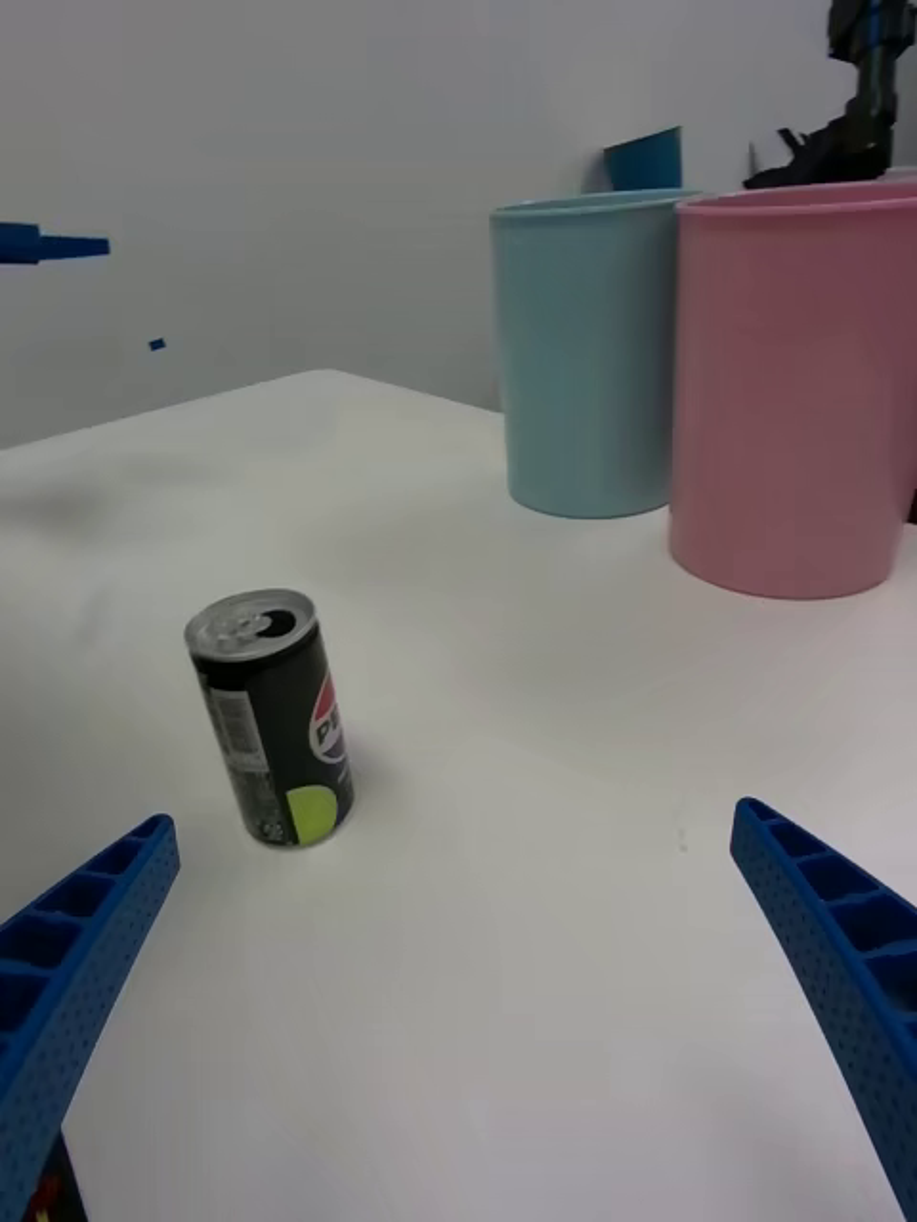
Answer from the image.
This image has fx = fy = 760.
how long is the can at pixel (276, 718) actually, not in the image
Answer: 4.5 inches.
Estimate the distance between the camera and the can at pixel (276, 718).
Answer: 11.6 inches.
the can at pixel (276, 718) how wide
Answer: 2.0 inches.
